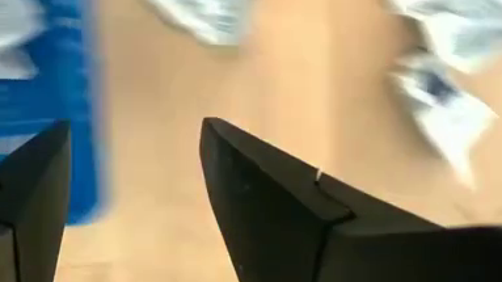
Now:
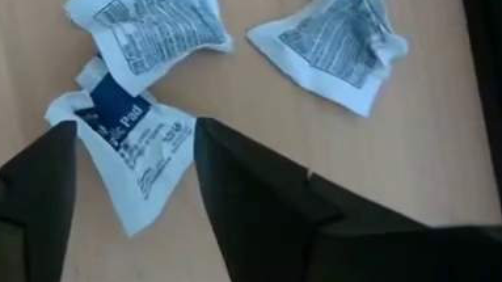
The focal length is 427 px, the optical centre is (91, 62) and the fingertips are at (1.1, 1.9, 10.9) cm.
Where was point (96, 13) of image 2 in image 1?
[416, 1]
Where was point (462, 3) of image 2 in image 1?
out of view
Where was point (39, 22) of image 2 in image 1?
[363, 4]
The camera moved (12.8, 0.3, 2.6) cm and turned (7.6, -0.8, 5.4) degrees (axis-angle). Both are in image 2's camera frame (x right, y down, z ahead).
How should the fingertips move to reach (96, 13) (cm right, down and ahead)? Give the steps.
In image 1: (416, 1)
Lens distortion: small
Corrected for the turn = (416, 1) rotated by (-7.6, 0.8, -5.4) degrees = (416, 27)
Parallax in x = 416 − 96 = 320 px
Pixels from centre = 416 − 91 = 325 px
Depth = (focal length × move right − pixels from centre × move ahead) ÷ parallax = (427 × 12.8 − 325 × 2.6) ÷ 320 = (5465.6 − 845) ÷ 320 = 4620.6 ÷ 320 = 14.4 cm
Right of the camera = (x − centre x) × depth ÷ focal length = (96 − 91) × 14.4 ÷ 427 = 0.2 cm
Down from the camera = (y − centre y) × depth ÷ focal length = (13 − 62) × 14.4 ÷ 427 = -1.7 cm
From the fingertips = (right, down, depth) − fingertips = (0.2, -1.7, 14.4) − (1.1, 1.9, 10.9) = (-0.9, -3.6, 3.5) cm
Between the fingers? no
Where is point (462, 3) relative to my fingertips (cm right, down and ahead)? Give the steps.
In image 1: out of view, so can't triangulate
Depth by eye ≈ 14.5 cm
Right of the camera ≈ 12.8 cm
Down from the camera ≈ -2.0 cm
From the fingertips = (right, down, depth) − fingertips = (12.8, -2.0, 14.5) − (1.1, 1.9, 10.9) = (11.7, -3.9, 3.6) cm
Between the fingers? no
